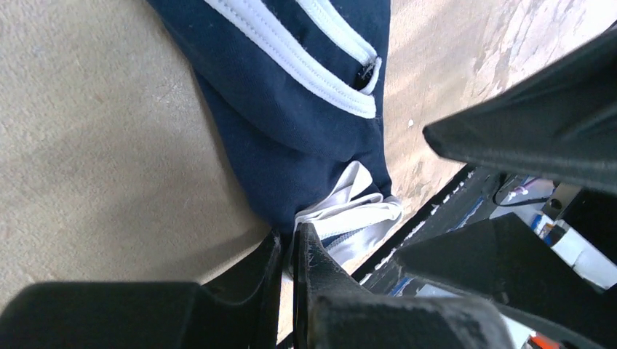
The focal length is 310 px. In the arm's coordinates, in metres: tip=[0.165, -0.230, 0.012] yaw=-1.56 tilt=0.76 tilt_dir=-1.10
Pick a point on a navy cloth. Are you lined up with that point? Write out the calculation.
Navy cloth: at (294, 139)
Where the gripper would land if it went straight down: (284, 220)
Offset right in the image ≈ -0.003 m
Offset up in the image ≈ 0.048 m
Image right, in the arm's axes = (cos(yaw), sin(yaw)) = (cos(-1.56), sin(-1.56)) = (0.011, -1.000)
Image up, in the arm's axes = (-sin(yaw), cos(yaw)) = (1.000, 0.011)
Move = offset right × image right + offset up × image up = -0.003 × (0.011, -1.000) + 0.048 × (1.000, 0.011) = (0.048, 0.004) m
Goal = tip + move = (0.165, -0.230) + (0.048, 0.004) = (0.213, -0.226) m
Distance to move = √(0.048² + 0.004²) = 0.048 m
Lined up (within 0.02 m)? 0.048 ≥ 0.02, so no
